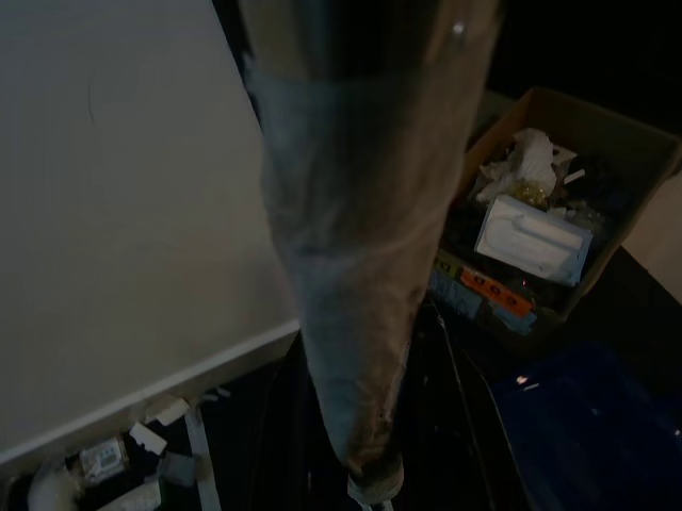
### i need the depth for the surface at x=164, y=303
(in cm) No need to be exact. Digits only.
52

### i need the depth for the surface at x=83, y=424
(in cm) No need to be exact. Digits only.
65

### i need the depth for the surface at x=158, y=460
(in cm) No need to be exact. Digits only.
68

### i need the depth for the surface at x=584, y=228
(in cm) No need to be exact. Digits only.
68

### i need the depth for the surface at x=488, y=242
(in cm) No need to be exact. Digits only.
65

